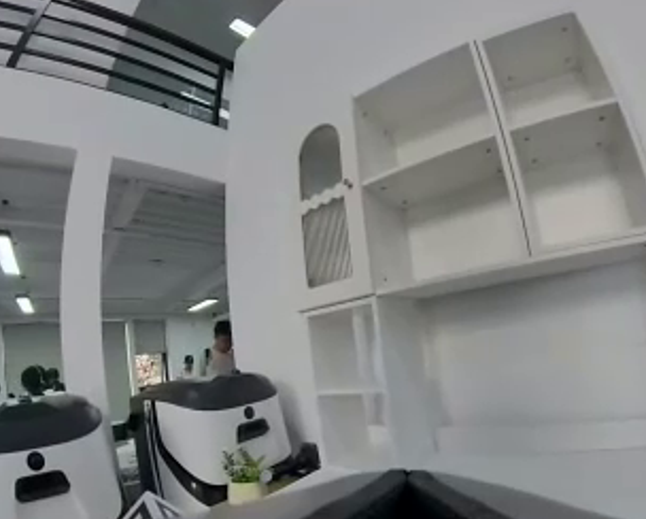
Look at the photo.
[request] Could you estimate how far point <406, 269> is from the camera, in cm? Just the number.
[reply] 98.9
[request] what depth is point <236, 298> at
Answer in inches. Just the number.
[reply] 77.7
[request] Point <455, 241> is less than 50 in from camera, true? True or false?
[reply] true
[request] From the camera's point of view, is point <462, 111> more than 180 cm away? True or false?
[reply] false
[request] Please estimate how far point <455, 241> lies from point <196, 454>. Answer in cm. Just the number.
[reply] 119.2
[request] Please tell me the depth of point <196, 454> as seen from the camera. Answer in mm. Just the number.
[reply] 1074
